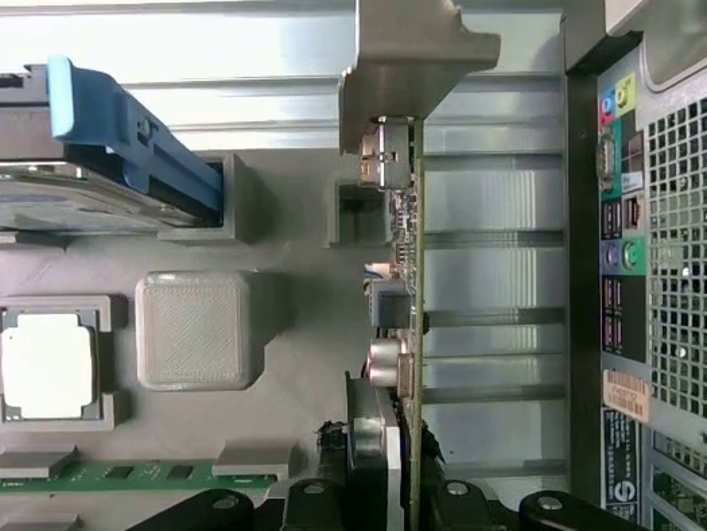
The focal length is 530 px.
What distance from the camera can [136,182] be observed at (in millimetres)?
141

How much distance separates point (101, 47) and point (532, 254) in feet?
0.797

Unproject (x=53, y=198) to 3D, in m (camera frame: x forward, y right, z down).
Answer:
(0.151, -0.086, -0.019)

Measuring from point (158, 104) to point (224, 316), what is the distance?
18.8 cm

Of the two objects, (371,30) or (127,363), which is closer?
(371,30)

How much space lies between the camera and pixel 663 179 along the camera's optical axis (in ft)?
0.672

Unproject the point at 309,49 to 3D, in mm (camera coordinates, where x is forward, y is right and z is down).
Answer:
(272, -22, -109)

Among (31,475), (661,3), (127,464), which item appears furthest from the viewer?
(127,464)

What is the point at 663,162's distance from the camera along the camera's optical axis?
0.683 ft

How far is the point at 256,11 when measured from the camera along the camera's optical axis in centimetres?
27.2

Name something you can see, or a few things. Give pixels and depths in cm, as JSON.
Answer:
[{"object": "ram stick", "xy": [124, 473], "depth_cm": 24.5}]

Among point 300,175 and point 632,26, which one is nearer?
point 632,26

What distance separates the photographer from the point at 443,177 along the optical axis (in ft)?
0.889

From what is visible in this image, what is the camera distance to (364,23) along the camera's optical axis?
0.095 m

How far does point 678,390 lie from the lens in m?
0.195

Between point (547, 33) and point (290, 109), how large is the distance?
13.6cm

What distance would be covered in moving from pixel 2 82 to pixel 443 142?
19.9 cm

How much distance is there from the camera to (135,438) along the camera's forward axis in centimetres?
26.0
